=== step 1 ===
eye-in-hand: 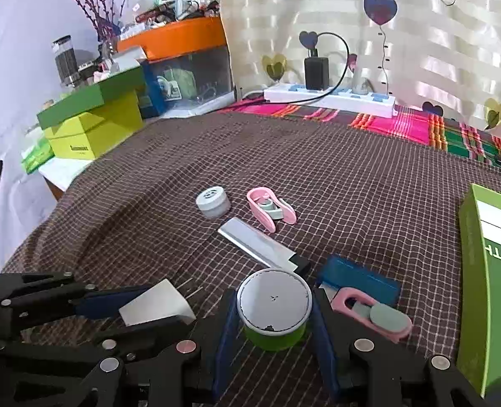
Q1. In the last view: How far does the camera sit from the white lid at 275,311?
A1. 10.3 cm.

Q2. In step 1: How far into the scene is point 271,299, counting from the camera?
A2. 10.7 cm.

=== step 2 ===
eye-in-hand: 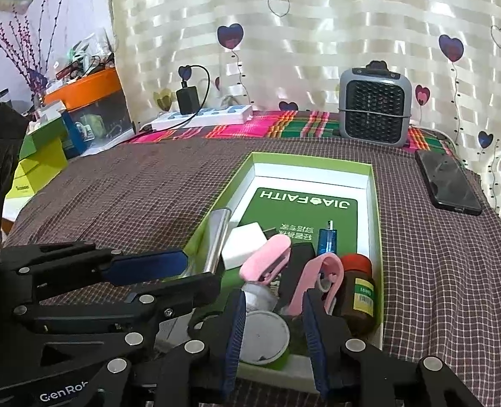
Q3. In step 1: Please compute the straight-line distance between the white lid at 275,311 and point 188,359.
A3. 4.7 cm.

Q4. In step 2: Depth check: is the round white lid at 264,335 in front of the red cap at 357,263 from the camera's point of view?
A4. Yes.

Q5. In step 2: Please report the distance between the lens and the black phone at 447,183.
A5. 27.4 cm.

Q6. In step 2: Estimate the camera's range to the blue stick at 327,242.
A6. 19.6 cm.

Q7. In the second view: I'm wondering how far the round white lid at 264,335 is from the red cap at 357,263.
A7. 8.2 cm.

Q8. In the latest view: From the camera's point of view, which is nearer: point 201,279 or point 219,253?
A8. Point 201,279.

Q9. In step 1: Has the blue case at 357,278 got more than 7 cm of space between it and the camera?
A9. Yes.

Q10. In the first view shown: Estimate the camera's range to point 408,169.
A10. 25.7 cm.

